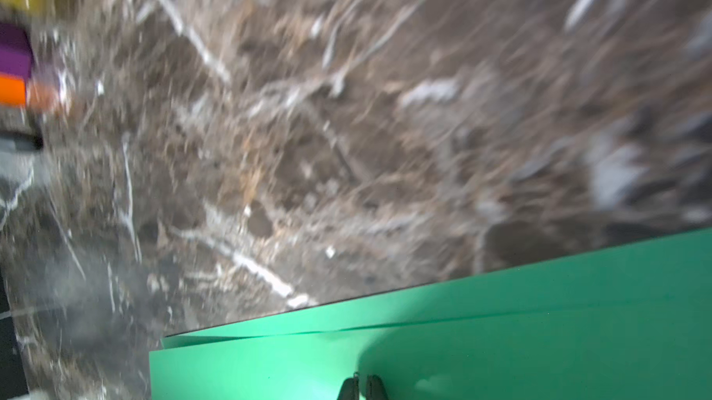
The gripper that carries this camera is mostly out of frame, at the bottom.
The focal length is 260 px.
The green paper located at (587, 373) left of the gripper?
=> no
